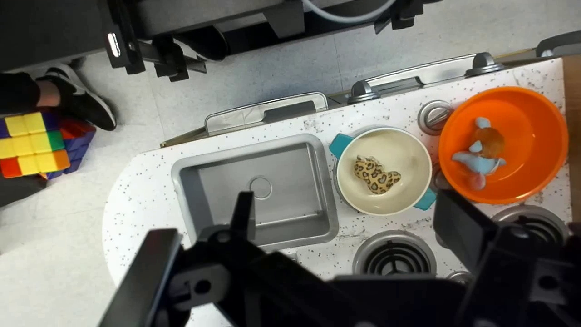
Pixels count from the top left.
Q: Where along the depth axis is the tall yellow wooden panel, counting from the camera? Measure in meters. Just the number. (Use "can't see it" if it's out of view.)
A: can't see it
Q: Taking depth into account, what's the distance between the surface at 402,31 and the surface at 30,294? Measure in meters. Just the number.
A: 1.729
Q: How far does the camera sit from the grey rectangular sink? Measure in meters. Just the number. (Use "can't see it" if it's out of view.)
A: 0.631
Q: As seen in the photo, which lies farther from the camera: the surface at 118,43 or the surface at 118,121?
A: surface at 118,121
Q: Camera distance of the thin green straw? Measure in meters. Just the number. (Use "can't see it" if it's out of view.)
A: can't see it
